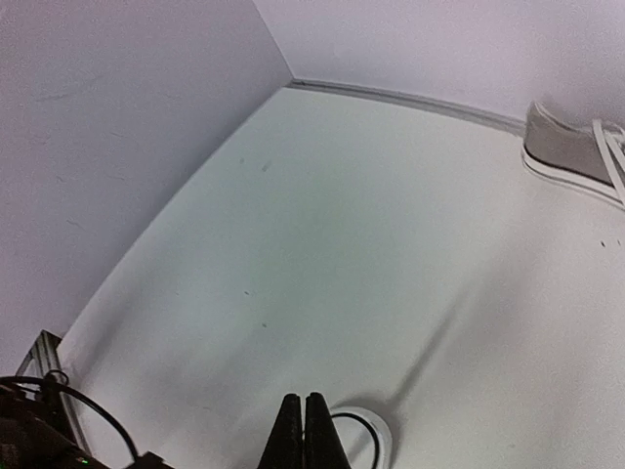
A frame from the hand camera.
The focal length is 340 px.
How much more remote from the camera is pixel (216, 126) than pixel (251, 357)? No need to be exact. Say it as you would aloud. twenty-nine centimetres
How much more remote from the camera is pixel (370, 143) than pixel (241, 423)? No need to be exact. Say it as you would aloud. fifteen centimetres
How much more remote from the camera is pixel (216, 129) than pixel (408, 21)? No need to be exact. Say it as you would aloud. twenty-four centimetres
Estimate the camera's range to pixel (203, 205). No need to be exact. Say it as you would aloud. fifty-three centimetres
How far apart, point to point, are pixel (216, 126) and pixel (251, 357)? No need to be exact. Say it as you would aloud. forty-seven centimetres
